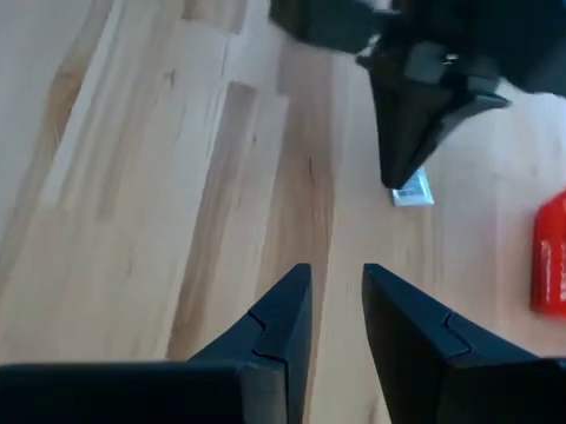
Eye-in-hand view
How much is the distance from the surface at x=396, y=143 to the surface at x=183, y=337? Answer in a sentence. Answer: As the crow flies, the surface at x=396, y=143 to the surface at x=183, y=337 is 16.9 cm.
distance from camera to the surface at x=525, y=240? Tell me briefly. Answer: The depth of the surface at x=525, y=240 is 29.5 cm.
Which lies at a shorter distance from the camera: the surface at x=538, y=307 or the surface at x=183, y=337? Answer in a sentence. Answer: Comparing how far the surface at x=538, y=307 and the surface at x=183, y=337 are from the camera, the nearer is the surface at x=183, y=337.
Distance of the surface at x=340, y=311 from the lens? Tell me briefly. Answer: The camera depth at the surface at x=340, y=311 is 24.6 cm.
